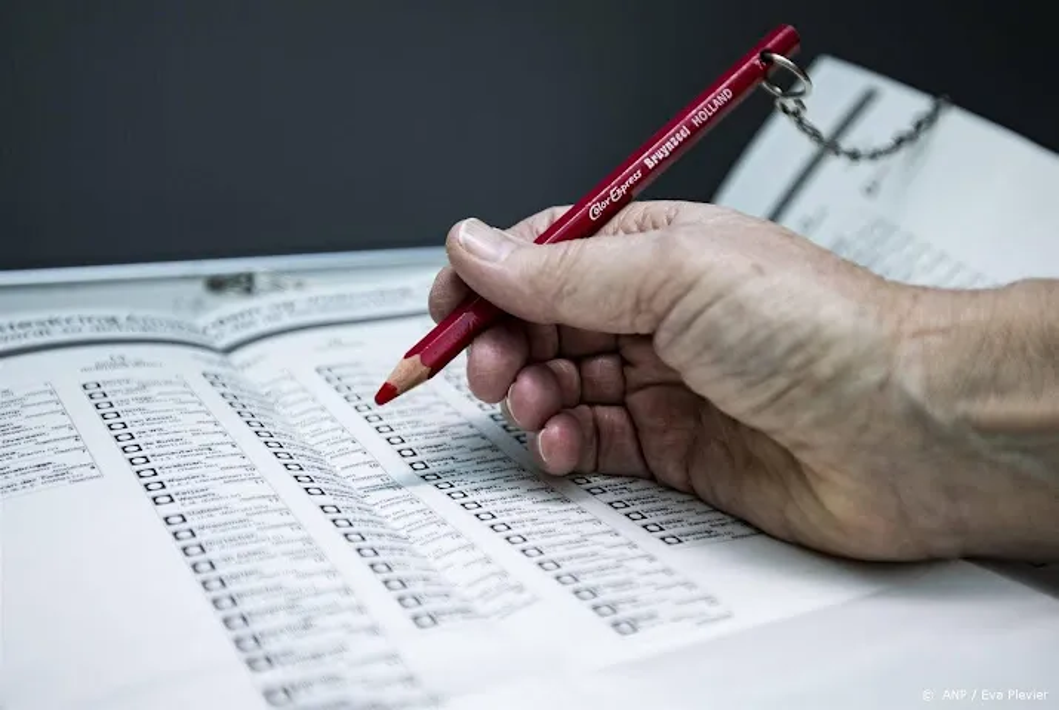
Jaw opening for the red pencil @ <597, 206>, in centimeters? around 0.8 cm
